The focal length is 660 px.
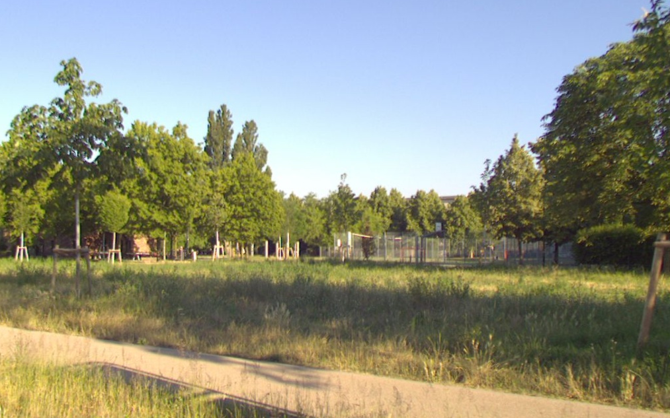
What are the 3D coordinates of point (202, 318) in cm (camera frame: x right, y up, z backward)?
(-224, -180, -1086)

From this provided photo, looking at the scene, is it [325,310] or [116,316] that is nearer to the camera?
[116,316]

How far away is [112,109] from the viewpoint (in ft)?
45.2

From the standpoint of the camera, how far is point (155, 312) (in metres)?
11.3

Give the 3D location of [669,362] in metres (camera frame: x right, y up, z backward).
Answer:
(3.35, -1.52, -6.97)

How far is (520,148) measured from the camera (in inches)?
1840

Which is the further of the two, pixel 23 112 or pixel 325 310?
pixel 23 112

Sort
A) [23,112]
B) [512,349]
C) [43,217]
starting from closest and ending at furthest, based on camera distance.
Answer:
1. [512,349]
2. [23,112]
3. [43,217]

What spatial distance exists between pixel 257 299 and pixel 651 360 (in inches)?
352

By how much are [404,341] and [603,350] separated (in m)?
2.35

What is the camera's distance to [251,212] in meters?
56.1

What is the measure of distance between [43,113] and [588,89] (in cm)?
2260

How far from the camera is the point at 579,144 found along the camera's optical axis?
28.7 meters

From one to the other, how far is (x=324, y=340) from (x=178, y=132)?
1718 inches

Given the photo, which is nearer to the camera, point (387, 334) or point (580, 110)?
point (387, 334)

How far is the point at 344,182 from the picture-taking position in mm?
39663

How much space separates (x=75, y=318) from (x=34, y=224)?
156 ft

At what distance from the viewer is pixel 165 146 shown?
49.8 m

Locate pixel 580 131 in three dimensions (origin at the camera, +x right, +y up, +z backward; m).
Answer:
(10.71, 3.31, -30.43)

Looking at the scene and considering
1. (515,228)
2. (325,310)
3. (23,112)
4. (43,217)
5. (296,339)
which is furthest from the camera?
(43,217)

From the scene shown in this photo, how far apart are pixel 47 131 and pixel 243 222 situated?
43231mm

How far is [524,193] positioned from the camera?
45.8 m

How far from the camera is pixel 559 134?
29.3 meters
